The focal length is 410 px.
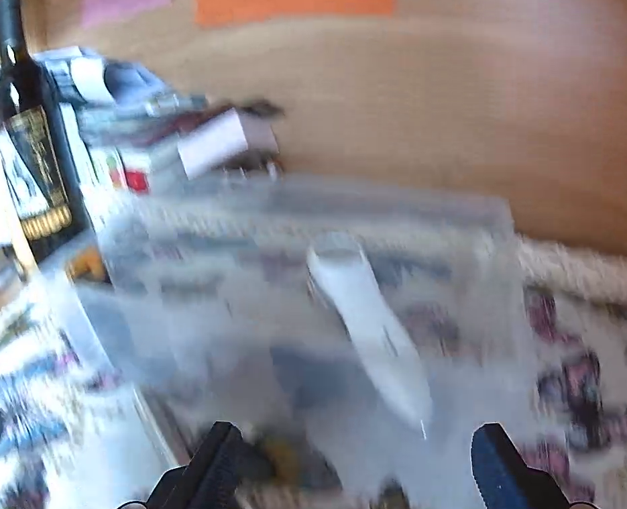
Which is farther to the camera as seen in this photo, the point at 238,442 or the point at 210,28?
the point at 210,28

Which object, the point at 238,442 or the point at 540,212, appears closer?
the point at 238,442

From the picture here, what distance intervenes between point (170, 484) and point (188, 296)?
236 mm

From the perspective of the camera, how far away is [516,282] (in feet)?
0.573

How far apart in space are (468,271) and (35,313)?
0.364 m

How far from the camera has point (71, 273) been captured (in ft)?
0.639

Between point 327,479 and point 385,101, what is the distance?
323mm

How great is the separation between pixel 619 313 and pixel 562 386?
11.0cm

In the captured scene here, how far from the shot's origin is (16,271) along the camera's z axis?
15.17 inches

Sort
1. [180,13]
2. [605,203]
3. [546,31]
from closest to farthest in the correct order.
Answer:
[546,31] → [605,203] → [180,13]

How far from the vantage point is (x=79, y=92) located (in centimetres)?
33.6

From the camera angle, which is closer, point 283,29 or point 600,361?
point 600,361

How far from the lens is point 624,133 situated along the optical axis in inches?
11.36

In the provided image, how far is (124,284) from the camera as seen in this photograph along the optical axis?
0.315 m

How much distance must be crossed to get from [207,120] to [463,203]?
9.43 inches

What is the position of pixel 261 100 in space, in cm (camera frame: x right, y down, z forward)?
(-5.6, -16.1, 41.0)

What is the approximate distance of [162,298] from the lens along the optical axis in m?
0.301

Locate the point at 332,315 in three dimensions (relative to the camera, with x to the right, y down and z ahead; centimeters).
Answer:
(1.2, 4.0, 27.0)

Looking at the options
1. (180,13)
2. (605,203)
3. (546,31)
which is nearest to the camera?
(546,31)

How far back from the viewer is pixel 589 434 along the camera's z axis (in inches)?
6.77

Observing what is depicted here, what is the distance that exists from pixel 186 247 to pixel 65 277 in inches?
6.61

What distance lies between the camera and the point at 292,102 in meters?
0.401

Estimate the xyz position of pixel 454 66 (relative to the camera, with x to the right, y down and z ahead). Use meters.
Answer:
(0.119, -0.173, 0.330)
